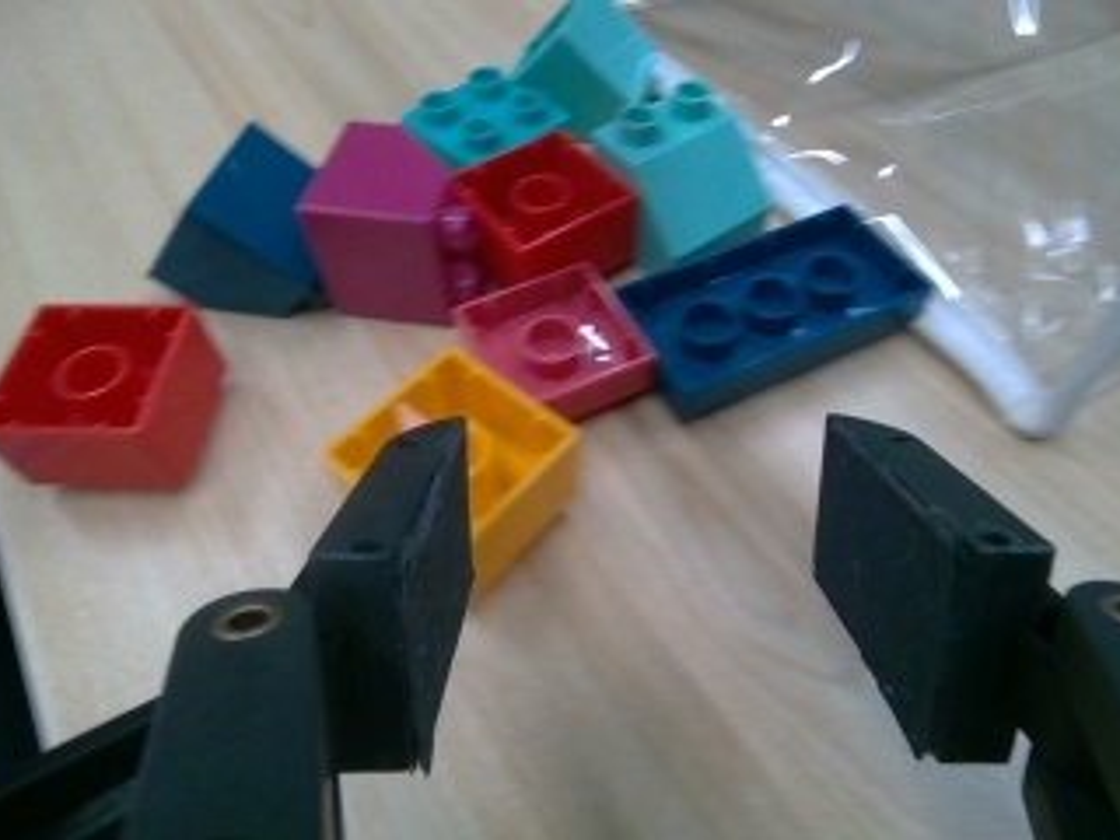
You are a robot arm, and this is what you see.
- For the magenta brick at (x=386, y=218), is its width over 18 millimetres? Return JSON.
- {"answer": true}
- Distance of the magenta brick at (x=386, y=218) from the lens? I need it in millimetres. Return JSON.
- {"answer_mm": 152}
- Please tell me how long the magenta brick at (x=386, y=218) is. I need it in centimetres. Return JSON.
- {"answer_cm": 4.6}
